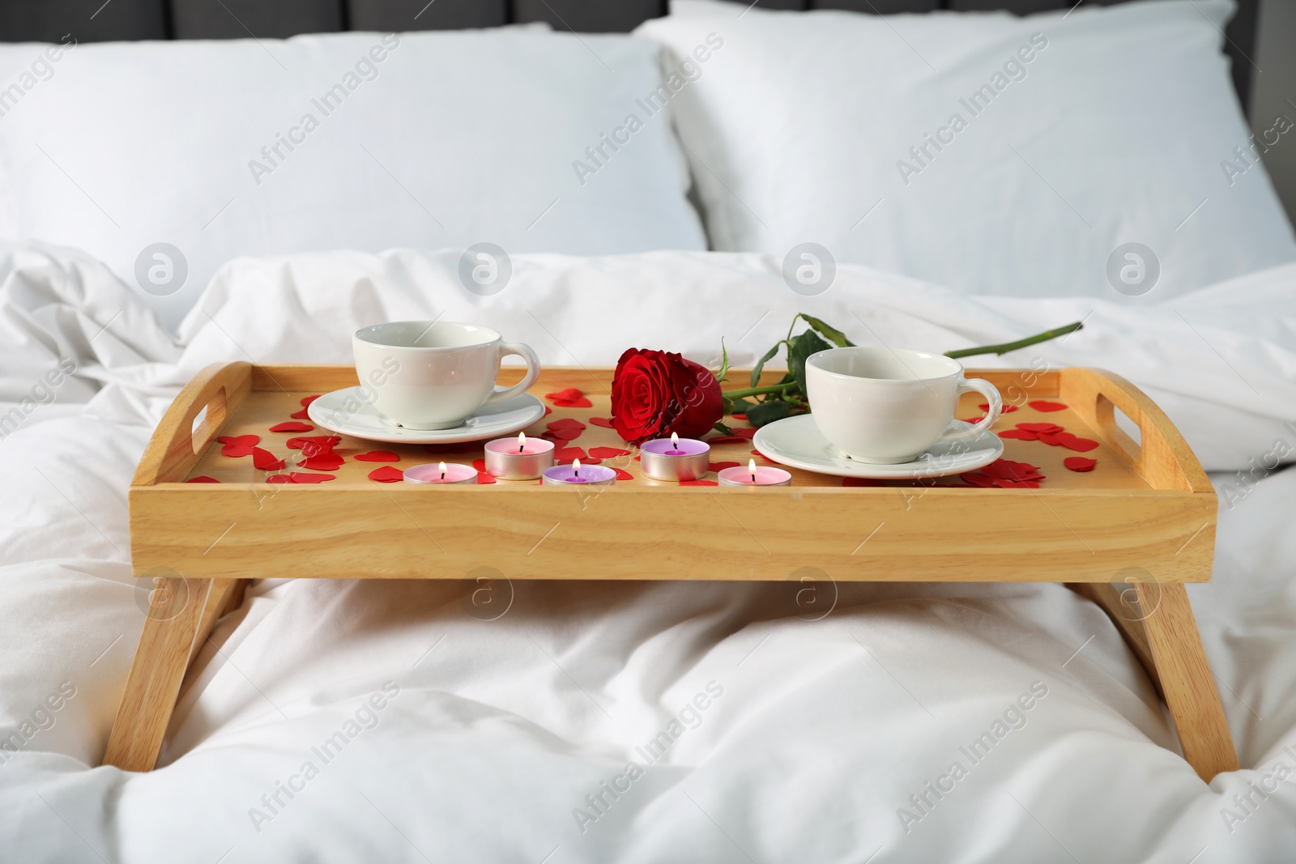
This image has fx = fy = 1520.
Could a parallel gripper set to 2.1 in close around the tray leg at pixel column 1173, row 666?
Yes
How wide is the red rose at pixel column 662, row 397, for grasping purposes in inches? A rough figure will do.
2 in
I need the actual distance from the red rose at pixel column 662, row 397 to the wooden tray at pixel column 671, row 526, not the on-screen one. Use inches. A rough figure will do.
4 in
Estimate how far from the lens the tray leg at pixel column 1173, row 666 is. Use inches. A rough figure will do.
31 in
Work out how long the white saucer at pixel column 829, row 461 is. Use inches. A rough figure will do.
5 in
